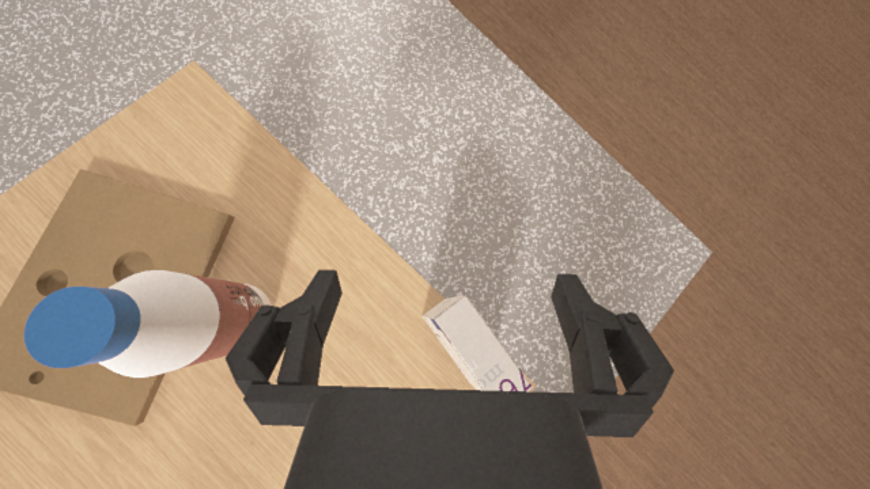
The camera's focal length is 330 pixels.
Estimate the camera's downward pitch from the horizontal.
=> 77°
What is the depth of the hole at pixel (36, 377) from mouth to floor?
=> 4 mm
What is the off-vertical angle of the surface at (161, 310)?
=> 26°
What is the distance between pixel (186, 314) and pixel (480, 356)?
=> 151 mm
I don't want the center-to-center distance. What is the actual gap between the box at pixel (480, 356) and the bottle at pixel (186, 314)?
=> 117 mm
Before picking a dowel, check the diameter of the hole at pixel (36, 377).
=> 9 mm
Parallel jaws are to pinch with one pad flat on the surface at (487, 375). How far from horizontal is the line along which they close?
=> 89°
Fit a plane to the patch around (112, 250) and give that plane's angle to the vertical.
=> 89°
